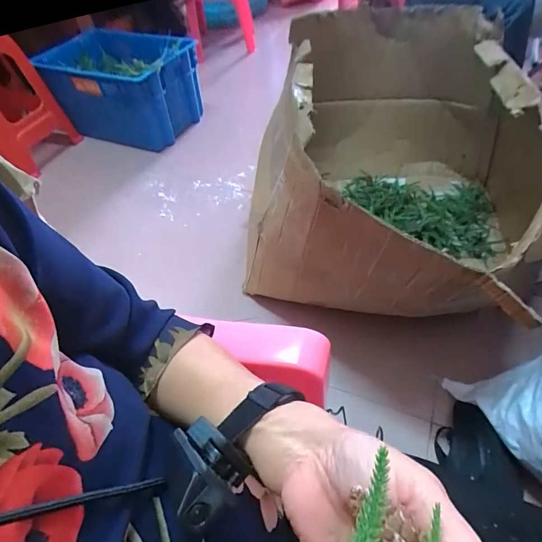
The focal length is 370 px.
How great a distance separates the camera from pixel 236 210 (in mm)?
1220

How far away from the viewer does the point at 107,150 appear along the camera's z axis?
4.992 feet

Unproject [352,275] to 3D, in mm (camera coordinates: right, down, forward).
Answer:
(146, 9, 661)

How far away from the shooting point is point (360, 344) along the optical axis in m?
1.161

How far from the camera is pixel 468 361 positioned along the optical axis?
3.413ft

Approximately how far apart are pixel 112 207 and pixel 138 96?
43.8 cm

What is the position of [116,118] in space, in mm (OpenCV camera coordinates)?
(-595, -584, 1421)

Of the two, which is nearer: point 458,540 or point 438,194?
point 458,540

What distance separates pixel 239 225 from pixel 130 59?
28.94 inches

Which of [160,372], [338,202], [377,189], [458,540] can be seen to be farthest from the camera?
[377,189]

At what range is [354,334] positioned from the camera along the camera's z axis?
3.785 feet

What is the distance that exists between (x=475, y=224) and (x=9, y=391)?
4.057 feet

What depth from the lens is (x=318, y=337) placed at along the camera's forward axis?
15.54 inches

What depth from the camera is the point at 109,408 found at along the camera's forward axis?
0.244m

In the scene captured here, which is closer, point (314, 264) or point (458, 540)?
point (458, 540)

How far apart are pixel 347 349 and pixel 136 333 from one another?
95.7cm

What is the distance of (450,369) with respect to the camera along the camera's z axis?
1.070 metres

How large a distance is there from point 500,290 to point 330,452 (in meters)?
0.407

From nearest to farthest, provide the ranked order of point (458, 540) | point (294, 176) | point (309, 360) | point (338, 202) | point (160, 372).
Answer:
point (458, 540) < point (160, 372) < point (309, 360) < point (338, 202) < point (294, 176)

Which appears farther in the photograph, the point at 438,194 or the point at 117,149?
the point at 117,149

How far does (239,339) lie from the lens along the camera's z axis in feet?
1.387

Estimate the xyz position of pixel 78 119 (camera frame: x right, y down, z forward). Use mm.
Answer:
(-764, -602, 1469)

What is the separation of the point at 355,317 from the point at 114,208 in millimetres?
1035
